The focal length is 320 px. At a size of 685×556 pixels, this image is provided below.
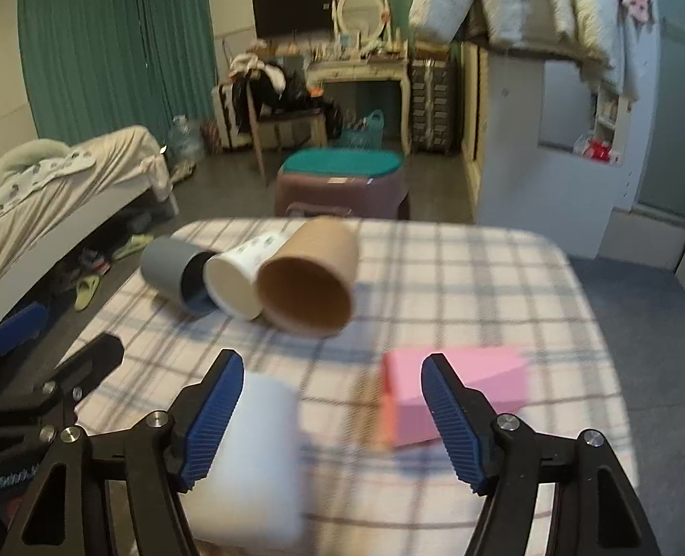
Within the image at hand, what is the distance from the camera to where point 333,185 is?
72.6 cm

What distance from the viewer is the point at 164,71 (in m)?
2.633

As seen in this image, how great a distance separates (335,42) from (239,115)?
108.7cm

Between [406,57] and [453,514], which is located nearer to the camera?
[453,514]

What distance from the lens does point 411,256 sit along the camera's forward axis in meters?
0.375

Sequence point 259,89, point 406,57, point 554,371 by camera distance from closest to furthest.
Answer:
point 554,371 → point 259,89 → point 406,57

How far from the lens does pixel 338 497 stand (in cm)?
17.7

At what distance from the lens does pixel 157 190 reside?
1526mm

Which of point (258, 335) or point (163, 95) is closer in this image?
point (258, 335)

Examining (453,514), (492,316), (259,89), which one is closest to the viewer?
(453,514)

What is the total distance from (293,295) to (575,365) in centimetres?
28.3

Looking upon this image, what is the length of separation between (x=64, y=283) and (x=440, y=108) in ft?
8.298

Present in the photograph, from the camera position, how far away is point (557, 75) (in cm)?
94.0

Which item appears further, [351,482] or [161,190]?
[161,190]

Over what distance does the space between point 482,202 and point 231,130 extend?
2286 millimetres

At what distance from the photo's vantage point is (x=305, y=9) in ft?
6.359

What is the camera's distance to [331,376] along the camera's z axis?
25.7 cm

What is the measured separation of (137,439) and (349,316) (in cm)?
21.4

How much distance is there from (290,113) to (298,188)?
1131mm

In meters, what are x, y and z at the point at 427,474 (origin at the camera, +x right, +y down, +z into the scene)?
(0.058, 0.133, 0.184)

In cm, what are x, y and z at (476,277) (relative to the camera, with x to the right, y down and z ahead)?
(14.8, 0.0, 33.6)

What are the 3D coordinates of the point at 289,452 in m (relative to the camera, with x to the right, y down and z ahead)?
(-0.028, 0.096, 0.156)

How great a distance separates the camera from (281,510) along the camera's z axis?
13.4cm
